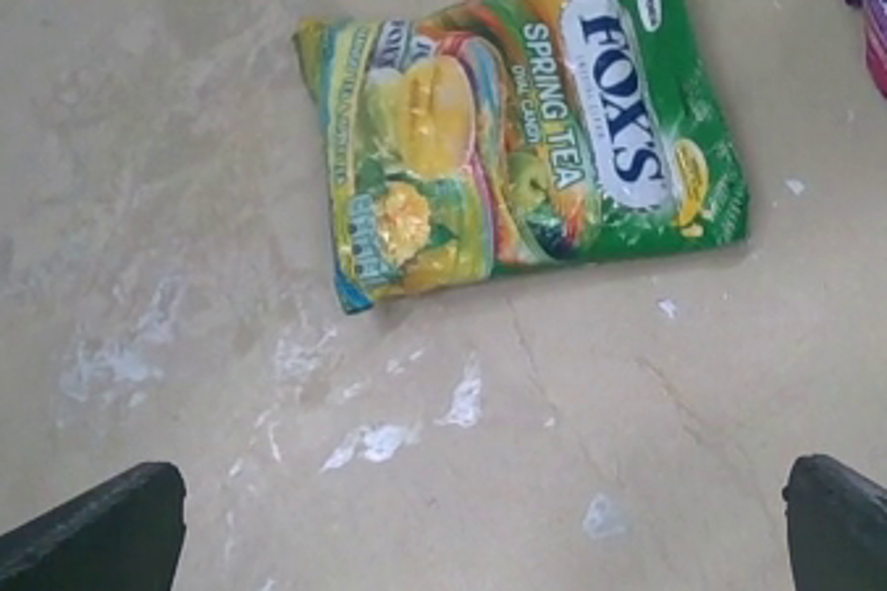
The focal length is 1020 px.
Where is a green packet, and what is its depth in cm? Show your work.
Position in the image: (534, 127)
Opposite edges: (330, 182), (707, 80)
Size in pixels = √((707 − 330)² + (182 − 80)²) = 391 px
True size ≈ 15.3 cm
Depth = focal length × true size ÷ size in pixels = 1020 × 15.3 ÷ 391 = 39.9 cm
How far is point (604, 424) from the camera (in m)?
0.395
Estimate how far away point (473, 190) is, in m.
0.390
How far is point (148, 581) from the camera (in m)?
0.134
